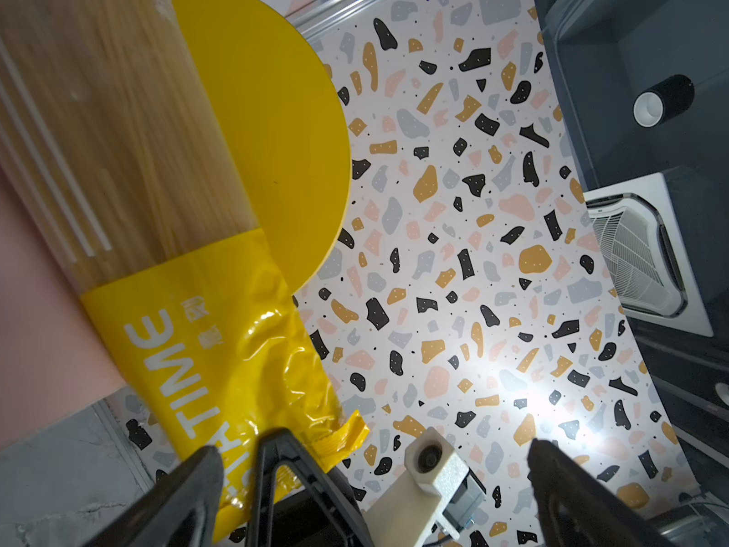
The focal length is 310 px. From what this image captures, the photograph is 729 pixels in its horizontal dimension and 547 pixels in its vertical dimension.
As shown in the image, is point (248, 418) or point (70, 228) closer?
point (70, 228)

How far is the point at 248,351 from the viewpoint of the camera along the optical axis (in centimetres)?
13.5

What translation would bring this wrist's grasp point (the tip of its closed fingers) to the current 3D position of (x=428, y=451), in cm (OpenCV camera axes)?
(3.9, 5.3, 10.3)

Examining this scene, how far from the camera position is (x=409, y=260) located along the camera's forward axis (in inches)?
22.23

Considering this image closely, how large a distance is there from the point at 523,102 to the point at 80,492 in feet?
2.95

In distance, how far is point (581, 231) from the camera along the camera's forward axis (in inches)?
22.67

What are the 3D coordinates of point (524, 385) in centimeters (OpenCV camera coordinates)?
(31.6, 20.9, 58.5)

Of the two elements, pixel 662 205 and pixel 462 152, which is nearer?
pixel 462 152

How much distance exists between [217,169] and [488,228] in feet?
1.73

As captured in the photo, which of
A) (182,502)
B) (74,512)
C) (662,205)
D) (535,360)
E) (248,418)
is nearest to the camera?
(182,502)

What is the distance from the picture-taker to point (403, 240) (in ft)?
1.84

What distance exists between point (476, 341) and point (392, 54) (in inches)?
19.52

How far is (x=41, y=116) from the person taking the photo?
11.1cm

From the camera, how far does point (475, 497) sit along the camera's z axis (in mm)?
175

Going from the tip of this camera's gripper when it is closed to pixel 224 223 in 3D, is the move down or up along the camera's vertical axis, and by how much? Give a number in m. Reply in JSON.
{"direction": "up", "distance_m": 0.074}

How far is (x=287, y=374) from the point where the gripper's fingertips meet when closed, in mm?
67

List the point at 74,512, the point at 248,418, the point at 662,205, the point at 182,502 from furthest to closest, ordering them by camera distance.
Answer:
1. the point at 662,205
2. the point at 74,512
3. the point at 248,418
4. the point at 182,502

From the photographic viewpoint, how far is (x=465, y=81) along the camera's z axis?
1.757 ft

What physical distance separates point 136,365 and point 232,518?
0.249 feet

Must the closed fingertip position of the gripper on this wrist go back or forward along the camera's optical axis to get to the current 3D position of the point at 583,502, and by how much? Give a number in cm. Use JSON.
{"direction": "back", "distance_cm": 2.6}

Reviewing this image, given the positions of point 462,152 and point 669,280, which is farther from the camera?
point 669,280

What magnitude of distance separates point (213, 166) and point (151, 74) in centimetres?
3.4

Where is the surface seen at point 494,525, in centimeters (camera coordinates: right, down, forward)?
(26.1, 47.3, 58.3)

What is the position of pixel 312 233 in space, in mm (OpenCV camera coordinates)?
(-32, -23, 197)

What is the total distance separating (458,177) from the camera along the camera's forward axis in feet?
1.82

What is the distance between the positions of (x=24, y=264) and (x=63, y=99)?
0.06 metres

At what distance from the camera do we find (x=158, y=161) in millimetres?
122
